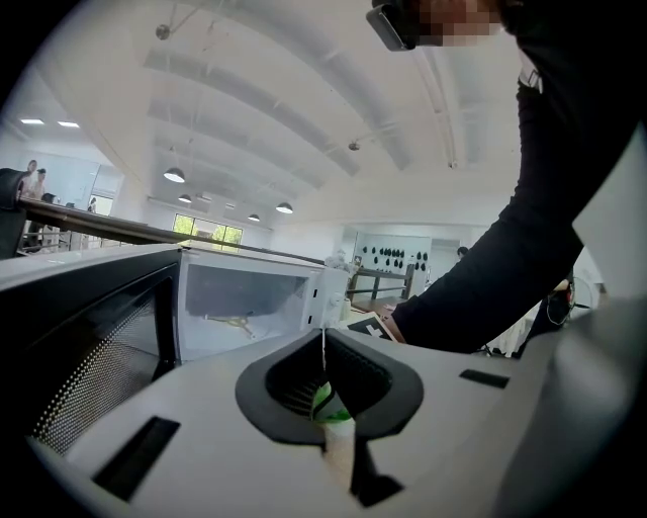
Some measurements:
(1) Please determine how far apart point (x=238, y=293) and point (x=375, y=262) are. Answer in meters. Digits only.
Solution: 5.21
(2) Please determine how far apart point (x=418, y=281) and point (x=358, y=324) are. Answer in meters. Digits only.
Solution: 4.99
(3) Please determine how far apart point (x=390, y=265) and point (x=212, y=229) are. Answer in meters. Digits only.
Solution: 6.95
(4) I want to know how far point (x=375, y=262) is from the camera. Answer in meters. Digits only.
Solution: 5.22
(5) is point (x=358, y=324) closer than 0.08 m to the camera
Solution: Nope
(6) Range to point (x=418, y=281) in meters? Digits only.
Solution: 4.20
